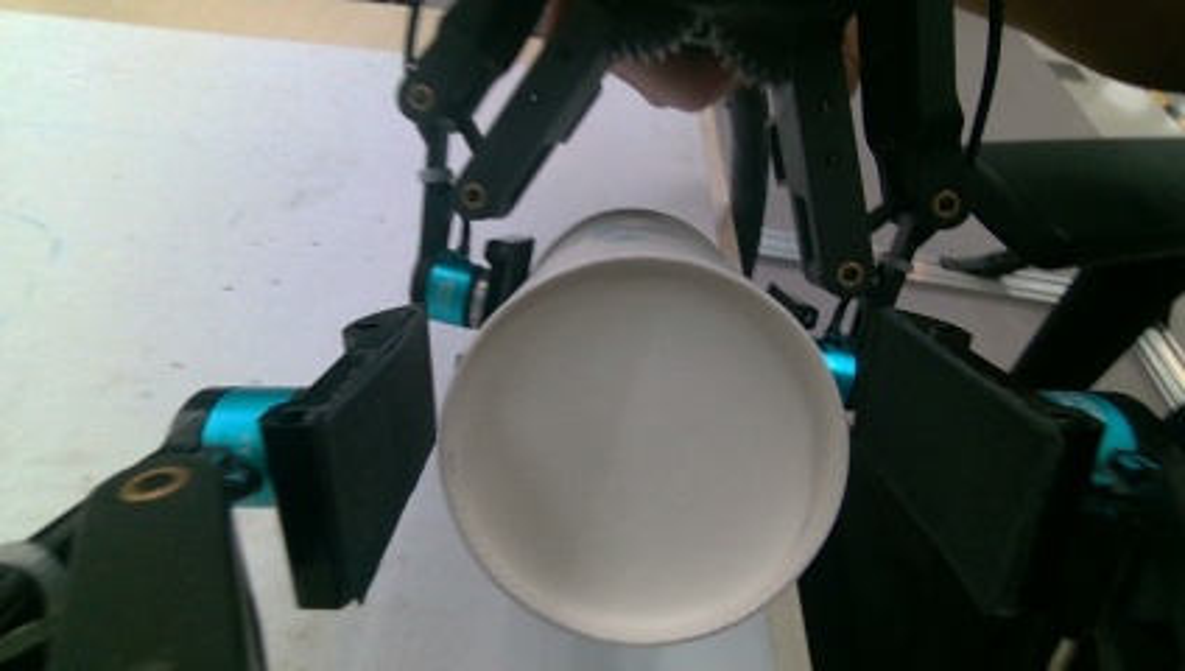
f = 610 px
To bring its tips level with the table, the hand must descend 11.4 centimeters.
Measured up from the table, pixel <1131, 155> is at 4.4 centimeters.
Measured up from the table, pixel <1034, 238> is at 3.5 centimeters.
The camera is 20.4 centimeters above the table.
